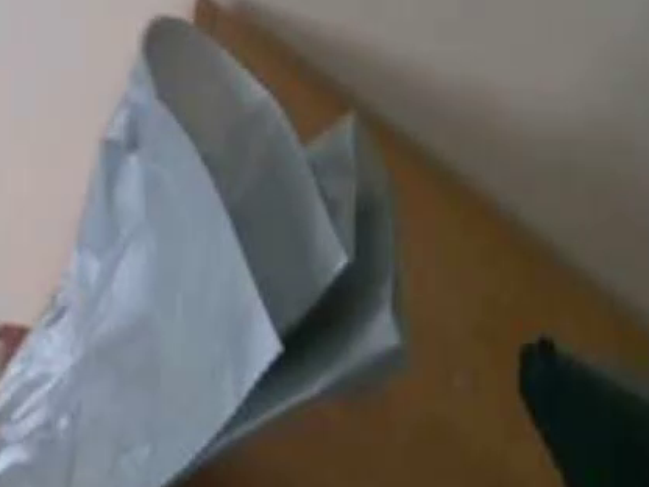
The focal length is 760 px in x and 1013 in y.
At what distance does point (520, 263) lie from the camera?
0.484 m

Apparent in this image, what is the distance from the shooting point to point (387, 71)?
46.5cm

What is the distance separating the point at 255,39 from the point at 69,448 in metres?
0.279

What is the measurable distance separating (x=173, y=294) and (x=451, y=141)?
341 millimetres

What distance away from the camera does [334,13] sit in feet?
1.472

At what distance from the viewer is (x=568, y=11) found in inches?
17.94

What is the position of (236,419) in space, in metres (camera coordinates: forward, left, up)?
(0.164, 0.019, -0.029)

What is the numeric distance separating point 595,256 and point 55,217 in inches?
14.01

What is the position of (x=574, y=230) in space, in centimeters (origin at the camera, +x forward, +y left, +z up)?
(51.9, -15.3, 0.5)

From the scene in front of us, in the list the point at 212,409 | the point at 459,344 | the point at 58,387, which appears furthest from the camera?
the point at 459,344

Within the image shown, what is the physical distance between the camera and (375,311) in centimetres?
16.6

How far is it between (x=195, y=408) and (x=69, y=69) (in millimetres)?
337

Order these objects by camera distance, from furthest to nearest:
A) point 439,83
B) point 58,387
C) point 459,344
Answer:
point 439,83 > point 459,344 > point 58,387

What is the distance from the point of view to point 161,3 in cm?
44.0

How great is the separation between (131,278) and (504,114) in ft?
1.127

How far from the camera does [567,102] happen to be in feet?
1.572

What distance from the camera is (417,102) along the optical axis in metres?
0.476

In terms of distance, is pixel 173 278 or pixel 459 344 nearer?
pixel 173 278

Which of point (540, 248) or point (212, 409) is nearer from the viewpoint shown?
point (212, 409)

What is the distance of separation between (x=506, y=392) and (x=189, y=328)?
0.821ft

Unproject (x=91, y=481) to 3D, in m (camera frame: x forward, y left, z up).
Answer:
(0.184, 0.059, -0.046)

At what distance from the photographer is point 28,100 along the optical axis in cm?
46.1
